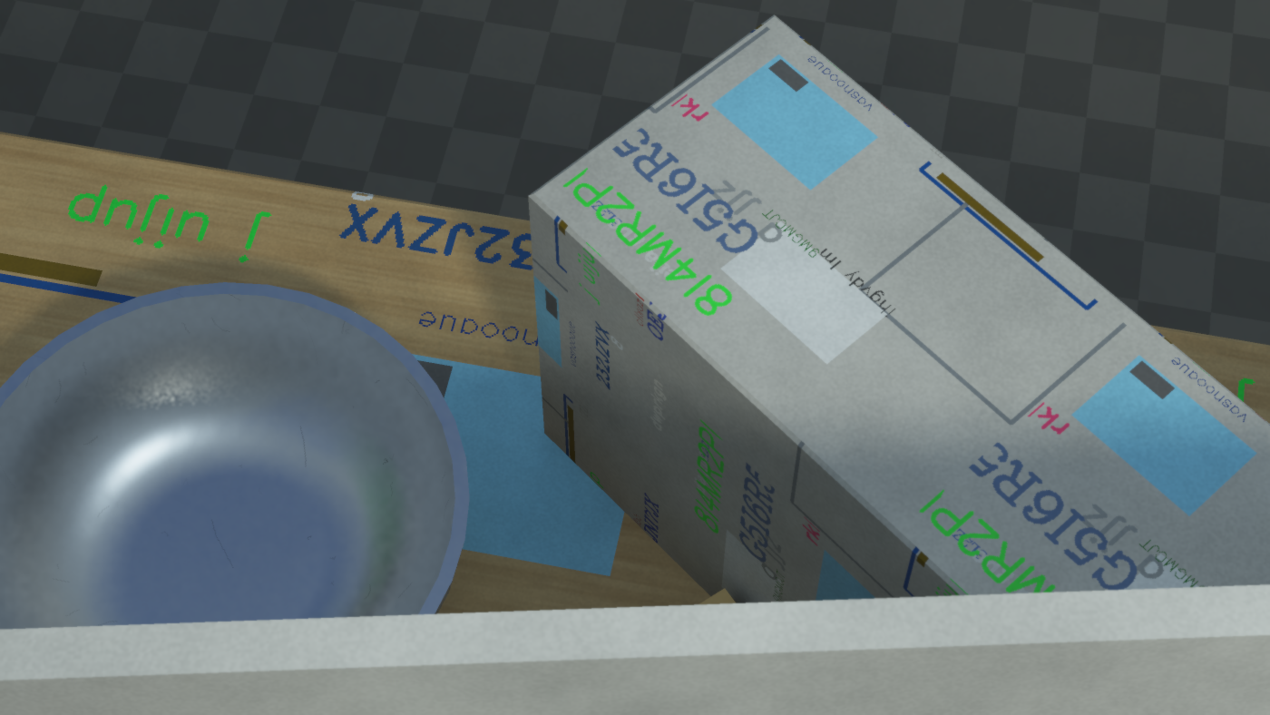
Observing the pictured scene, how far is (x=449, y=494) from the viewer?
18.47 inches

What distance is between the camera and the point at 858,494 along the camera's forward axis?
15.33 inches

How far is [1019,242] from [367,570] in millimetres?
161

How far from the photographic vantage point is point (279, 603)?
479mm

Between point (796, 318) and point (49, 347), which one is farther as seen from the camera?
point (49, 347)

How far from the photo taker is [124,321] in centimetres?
48.5

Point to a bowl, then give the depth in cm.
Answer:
(226, 467), 49.6 cm

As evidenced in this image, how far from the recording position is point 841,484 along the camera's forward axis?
0.391 m

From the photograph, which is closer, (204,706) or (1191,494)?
(204,706)

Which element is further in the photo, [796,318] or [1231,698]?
[796,318]

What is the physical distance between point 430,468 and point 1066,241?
3.605 feet

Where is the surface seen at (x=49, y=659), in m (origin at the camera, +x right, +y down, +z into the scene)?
(-0.078, 0.040, 0.294)

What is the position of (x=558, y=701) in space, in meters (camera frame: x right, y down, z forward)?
(-0.011, 0.048, 0.306)

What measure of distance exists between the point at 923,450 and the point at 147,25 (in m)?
1.311

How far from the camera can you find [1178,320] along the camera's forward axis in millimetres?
1486

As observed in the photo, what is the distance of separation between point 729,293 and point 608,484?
93mm

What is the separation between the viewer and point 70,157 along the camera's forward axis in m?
0.544

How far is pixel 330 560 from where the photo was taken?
0.484 meters
